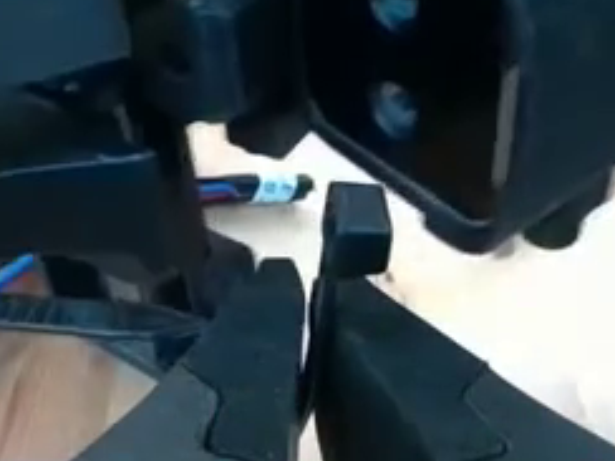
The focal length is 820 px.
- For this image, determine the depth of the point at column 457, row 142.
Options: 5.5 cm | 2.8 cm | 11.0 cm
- 11.0 cm
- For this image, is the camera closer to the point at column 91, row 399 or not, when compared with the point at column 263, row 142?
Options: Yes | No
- No
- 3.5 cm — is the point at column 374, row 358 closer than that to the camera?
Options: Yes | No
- No
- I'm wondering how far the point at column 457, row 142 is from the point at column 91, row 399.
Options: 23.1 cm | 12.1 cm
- 12.1 cm
